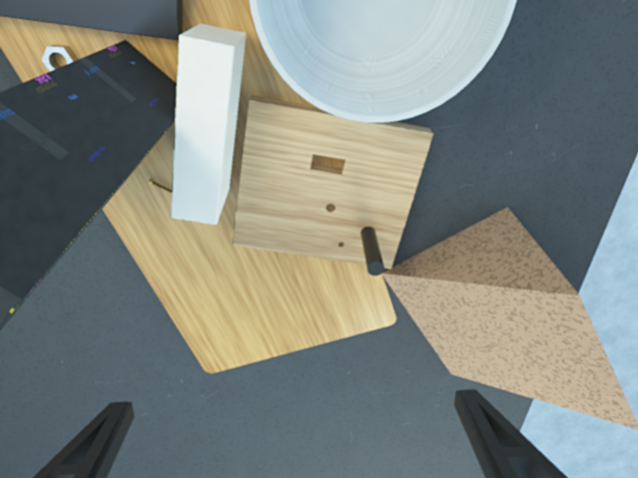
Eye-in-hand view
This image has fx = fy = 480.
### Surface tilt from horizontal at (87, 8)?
roughly 0 deg

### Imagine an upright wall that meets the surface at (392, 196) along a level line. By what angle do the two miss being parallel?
roughly 90 deg

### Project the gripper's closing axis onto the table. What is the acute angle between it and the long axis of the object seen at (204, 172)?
roughly 79 deg

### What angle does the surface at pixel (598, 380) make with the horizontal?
roughly 46 deg

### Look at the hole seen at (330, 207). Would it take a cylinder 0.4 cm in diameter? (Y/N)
Y

